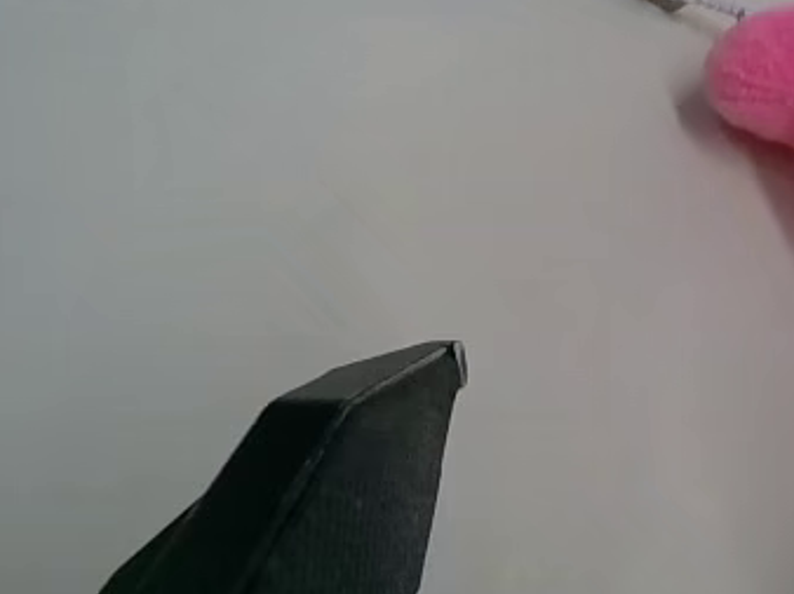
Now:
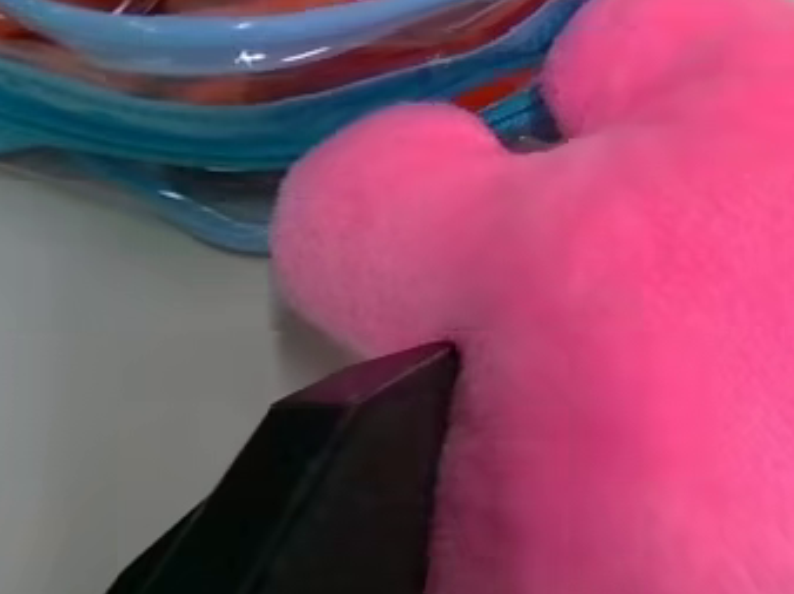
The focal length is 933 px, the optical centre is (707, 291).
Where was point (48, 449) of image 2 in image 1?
[725, 403]
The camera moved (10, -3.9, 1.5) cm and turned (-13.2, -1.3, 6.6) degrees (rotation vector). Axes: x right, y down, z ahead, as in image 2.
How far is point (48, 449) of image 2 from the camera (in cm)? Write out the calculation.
In image 1: (725, 403)
Lens distortion: too large to triangulate
Estimated depth ≈ 13.1 cm
